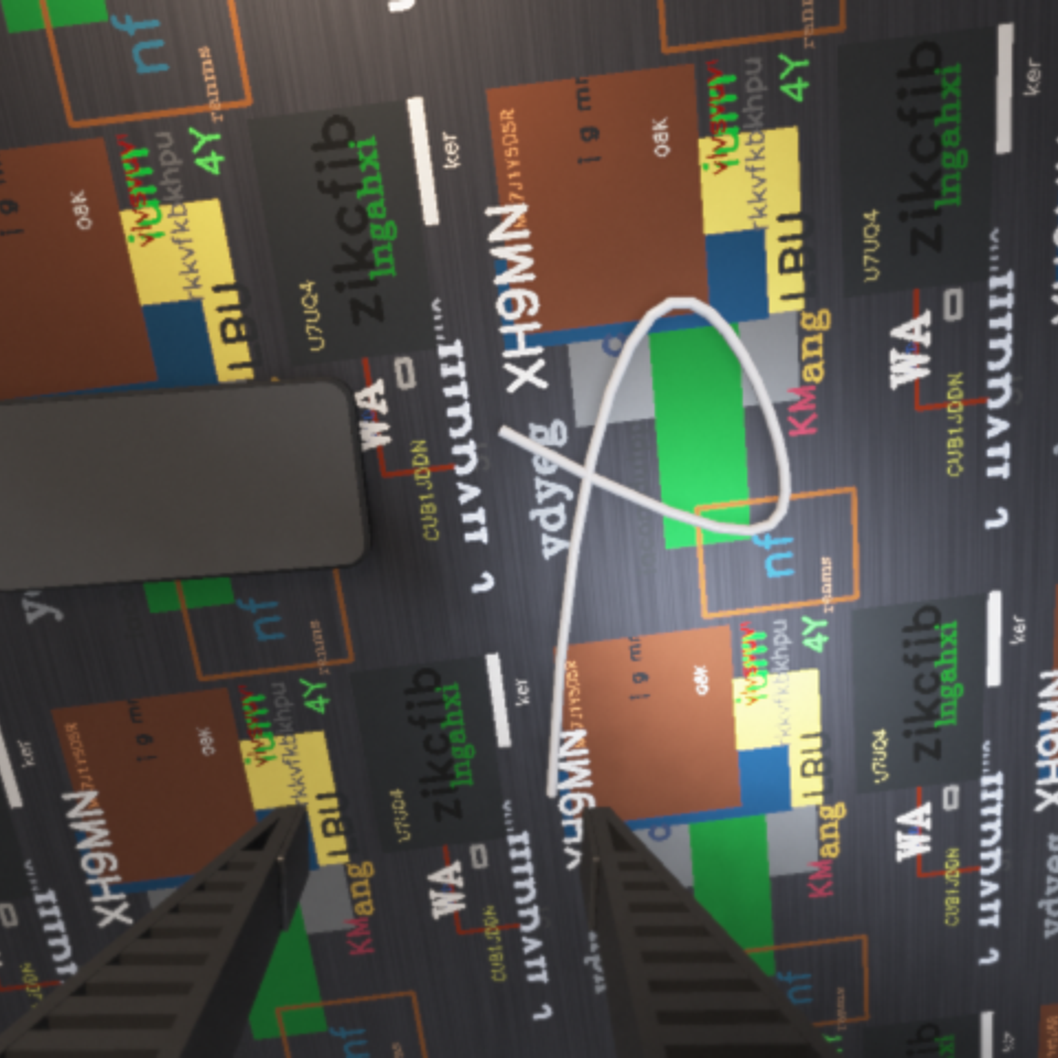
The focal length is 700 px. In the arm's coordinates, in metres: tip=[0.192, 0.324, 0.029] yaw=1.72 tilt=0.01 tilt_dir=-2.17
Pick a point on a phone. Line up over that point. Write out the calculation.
Phone: at (162, 483)
Going straight down, the gripper lands at: (469, 656)
Gap right in the image ≈ -0.108 m
Gap up in the image ≈ 0.066 m
Image right, in the arm's axes = (cos(yaw), sin(yaw)) = (cos(1.72), sin(1.72)) = (-0.149, 0.989)
Image up, in the arm's axes = (-sin(yaw), cos(yaw)) = (-0.989, -0.149)
Move = gap right * image right + gap up * image up = -0.108 * (-0.149, 0.989) + 0.066 * (-0.989, -0.149) = (-0.049, -0.117) m
New position = tip + move = (0.192, 0.324) + (-0.049, -0.117) = (0.143, 0.207) m
Distance to move = sqrt((-0.049)^2 + (-0.117)^2) = 0.127 m
Lined up to begin with (within 0.02 m)? 0.127 >= 0.02, so no
